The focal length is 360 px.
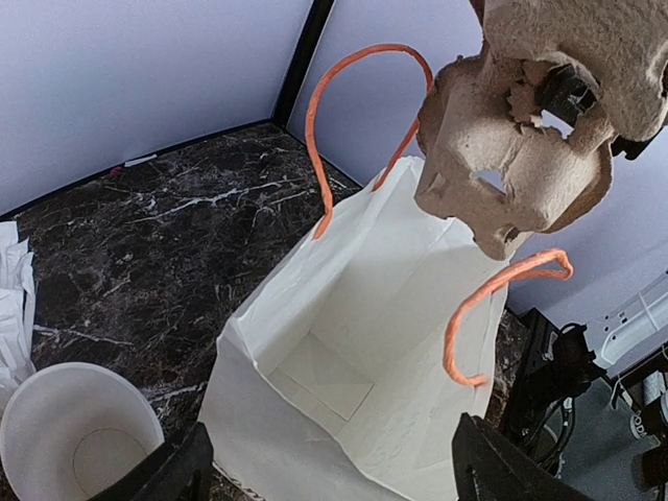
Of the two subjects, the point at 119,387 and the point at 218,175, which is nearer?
the point at 119,387

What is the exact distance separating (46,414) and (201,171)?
19.39 inches

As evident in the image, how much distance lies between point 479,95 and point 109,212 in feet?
1.624

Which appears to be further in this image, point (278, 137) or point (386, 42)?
point (278, 137)

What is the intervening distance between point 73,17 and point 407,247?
489 mm

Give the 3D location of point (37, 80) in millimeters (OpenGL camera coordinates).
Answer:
(-375, 223, -323)

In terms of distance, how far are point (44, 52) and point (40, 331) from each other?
34.4cm

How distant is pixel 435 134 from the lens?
15.7 centimetres

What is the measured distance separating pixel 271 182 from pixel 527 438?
23.70 inches

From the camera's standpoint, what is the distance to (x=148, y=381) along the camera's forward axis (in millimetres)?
332

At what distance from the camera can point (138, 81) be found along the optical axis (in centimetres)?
46.6

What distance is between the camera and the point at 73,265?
37.9 centimetres

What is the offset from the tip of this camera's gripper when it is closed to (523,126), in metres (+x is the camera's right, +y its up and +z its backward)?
(0.080, 0.106, -0.035)

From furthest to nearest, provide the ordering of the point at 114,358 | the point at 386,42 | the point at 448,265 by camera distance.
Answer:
the point at 386,42, the point at 114,358, the point at 448,265

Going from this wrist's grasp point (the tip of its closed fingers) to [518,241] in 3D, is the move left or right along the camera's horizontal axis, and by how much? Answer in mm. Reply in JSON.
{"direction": "right", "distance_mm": 94}

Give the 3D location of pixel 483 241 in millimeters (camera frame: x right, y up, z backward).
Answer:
(80, 5, -168)

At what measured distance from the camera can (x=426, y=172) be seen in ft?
0.542

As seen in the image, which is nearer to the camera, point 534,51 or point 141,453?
point 534,51

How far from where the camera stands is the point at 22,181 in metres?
0.392

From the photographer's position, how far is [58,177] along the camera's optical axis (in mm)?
451

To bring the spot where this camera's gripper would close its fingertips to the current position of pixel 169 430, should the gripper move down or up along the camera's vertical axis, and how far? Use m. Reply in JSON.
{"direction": "down", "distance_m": 0.126}

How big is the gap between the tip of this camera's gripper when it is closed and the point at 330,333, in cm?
33.9

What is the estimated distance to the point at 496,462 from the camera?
0.065m

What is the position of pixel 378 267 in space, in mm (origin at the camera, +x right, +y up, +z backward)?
(50, -15, -335)

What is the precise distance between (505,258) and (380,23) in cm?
62.1

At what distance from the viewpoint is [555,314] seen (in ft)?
2.106

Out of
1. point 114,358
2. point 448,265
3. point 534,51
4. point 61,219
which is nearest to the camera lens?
point 534,51
